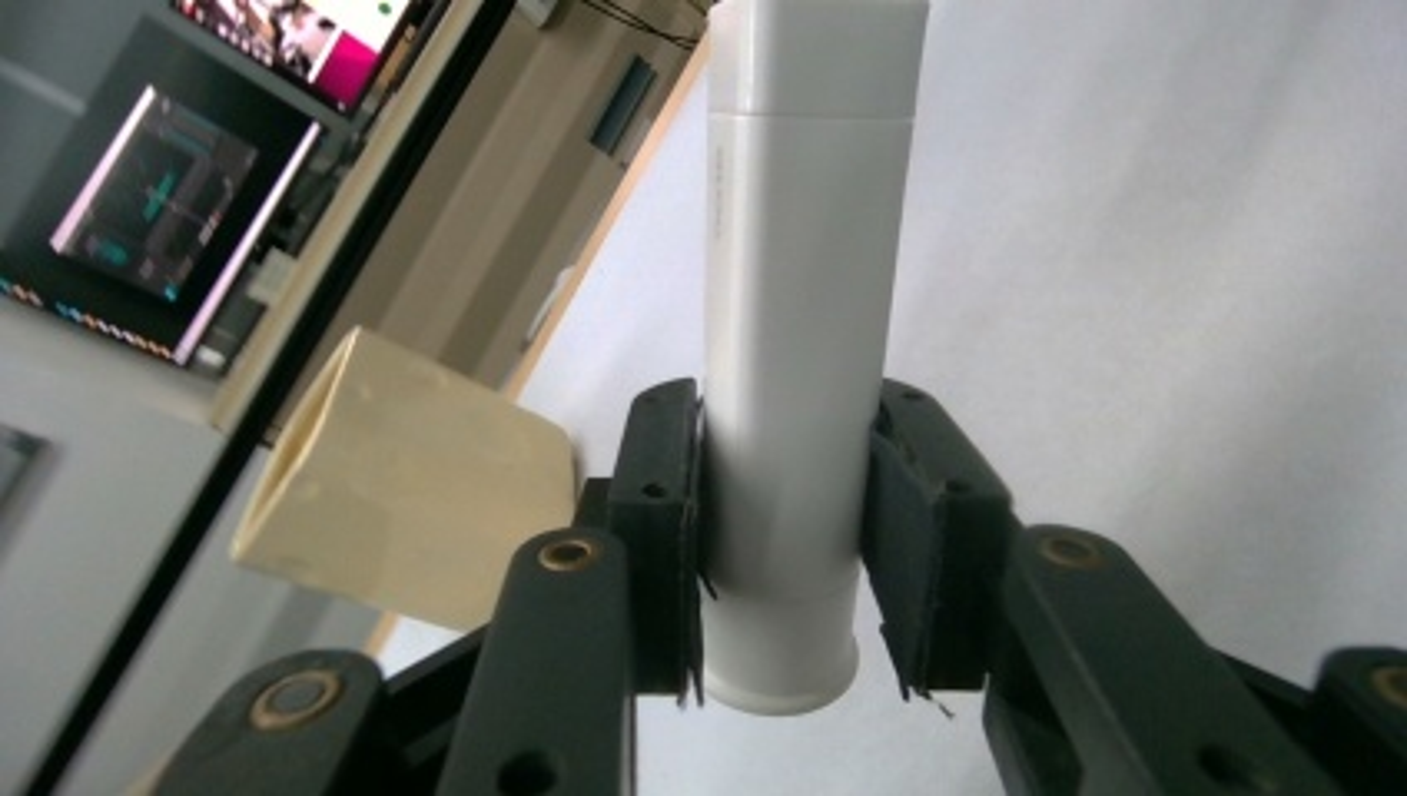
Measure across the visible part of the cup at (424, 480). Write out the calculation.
Physical size ≈ 9.7 cm
Edge pixels: (363, 603), (473, 383)
Size in the image = sqrt((473 - 363)^2 + (603 - 383)^2) = 246 px
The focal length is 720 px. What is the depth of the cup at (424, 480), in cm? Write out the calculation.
Depth = focal length * physical size / size in the image = 720 * 9.7 / 246 = 28.4 cm
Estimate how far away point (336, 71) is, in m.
1.519
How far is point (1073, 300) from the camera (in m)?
0.173
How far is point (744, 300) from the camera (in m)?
0.084
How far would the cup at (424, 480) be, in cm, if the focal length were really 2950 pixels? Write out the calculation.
Depth = focal length * physical size / size in the image = 2950 * 9.7 / 246 = 116.3 cm
